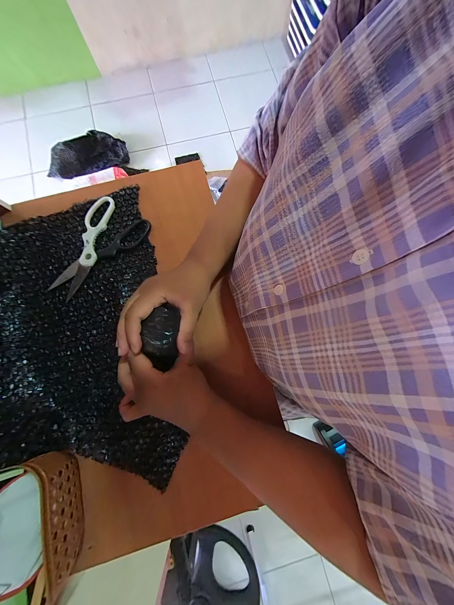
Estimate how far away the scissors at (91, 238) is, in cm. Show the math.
Opposite edges: (110, 196), (50, 290)
Real size across the line of sight ≈ 19.8 cm
Size in the image = √((110 − 50)² + (290 − 196)²) = 112 px
Focal length ≈ 200 px
Depth = focal length × real size ÷ size in the image = 200 × 19.8 ÷ 112 = 35.4 cm
